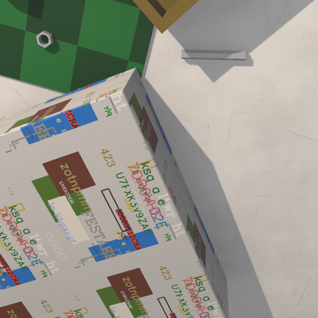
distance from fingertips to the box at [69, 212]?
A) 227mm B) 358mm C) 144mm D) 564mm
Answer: A
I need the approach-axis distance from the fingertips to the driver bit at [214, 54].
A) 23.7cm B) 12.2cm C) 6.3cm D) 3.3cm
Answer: A
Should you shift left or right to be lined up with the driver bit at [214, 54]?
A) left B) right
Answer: B
